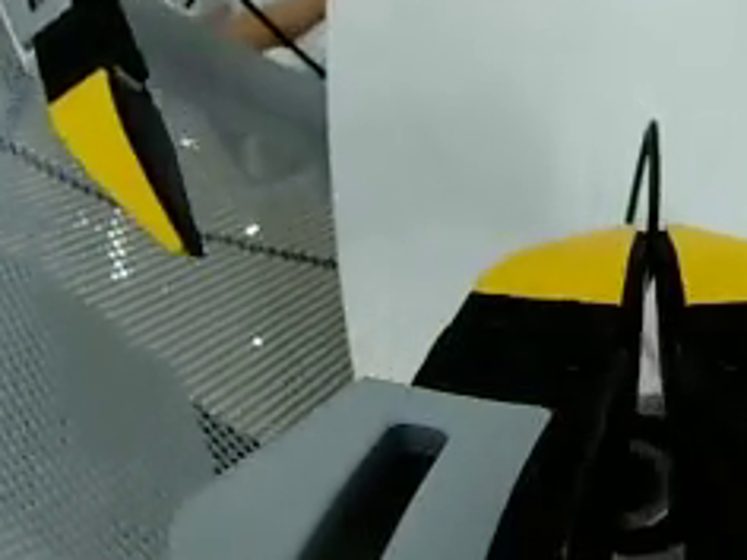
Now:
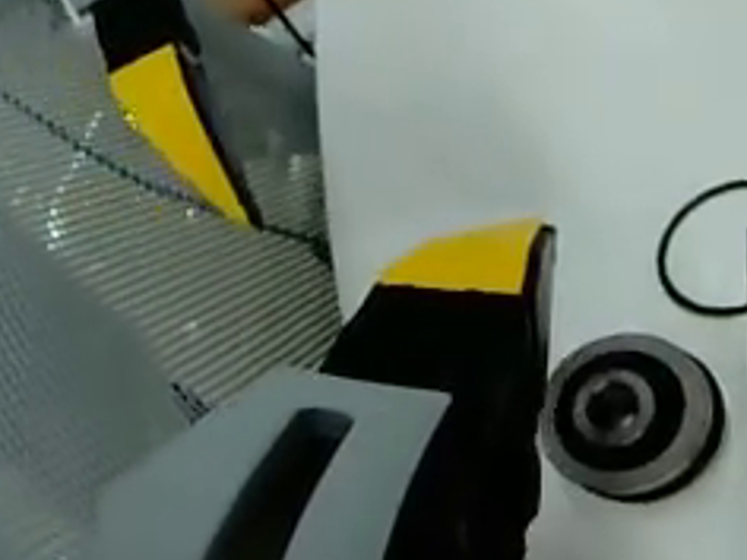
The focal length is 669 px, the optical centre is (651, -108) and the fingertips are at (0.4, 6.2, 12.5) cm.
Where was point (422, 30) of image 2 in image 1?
[427, 38]
